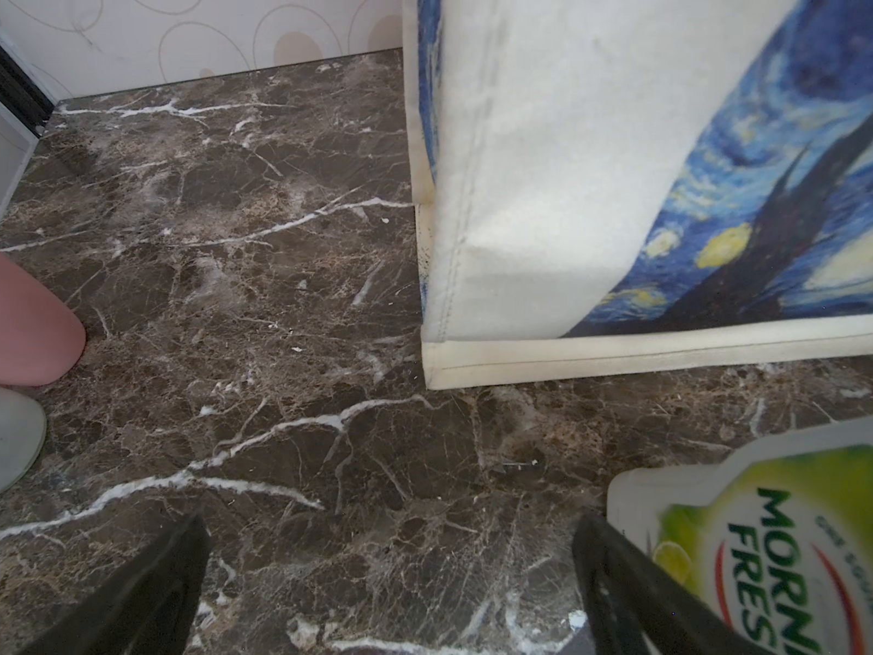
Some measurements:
**Question:** Do we move right or left to line up with the white green-capped bottle at pixel (776, 539)? Answer in JSON.
**Answer:** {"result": "right"}

**Question:** Vertical misalignment, gripper frame, to the white green-capped bottle at pixel (776, 539): how much and which way (mm)? Answer in JSON. Use signs: + is up.
**Answer:** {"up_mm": -9}

